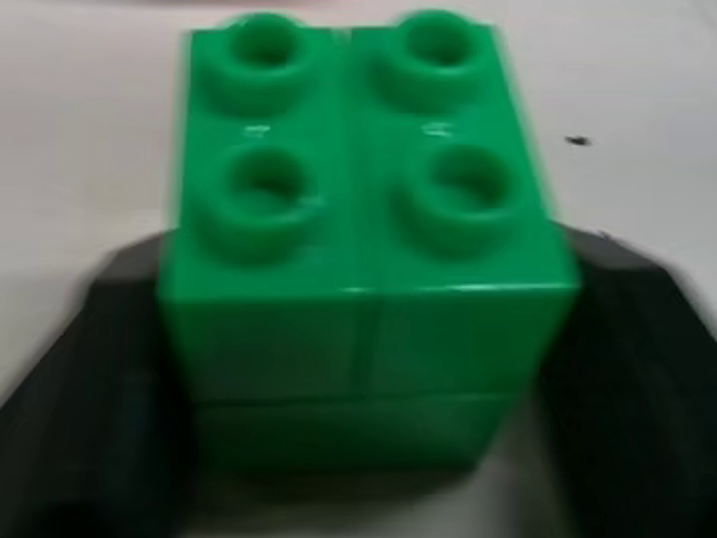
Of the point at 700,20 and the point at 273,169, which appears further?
the point at 700,20

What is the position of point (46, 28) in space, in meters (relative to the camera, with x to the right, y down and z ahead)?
(-0.051, -0.040, 0.122)

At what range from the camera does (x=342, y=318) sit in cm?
6.6

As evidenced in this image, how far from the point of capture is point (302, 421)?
0.258 ft

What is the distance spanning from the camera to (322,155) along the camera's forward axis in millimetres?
72

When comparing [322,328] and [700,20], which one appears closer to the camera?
[322,328]

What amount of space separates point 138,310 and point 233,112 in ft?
0.071

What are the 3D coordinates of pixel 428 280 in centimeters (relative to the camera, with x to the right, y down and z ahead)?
(0.6, 0.1, 6.5)

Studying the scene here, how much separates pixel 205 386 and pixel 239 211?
1.8cm

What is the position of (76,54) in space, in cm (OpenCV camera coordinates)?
(-4.5, -3.4, 12.0)

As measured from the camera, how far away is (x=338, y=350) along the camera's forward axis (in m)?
0.070

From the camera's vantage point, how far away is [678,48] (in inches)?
5.21

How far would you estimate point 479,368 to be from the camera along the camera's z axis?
0.074 m

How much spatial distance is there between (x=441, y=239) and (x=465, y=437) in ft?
0.097

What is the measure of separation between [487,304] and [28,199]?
0.067 m

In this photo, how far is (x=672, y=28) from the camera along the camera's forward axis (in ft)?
0.444

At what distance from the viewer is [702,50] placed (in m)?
0.132

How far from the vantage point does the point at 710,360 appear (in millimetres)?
73

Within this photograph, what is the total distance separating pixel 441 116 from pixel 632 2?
0.081 metres
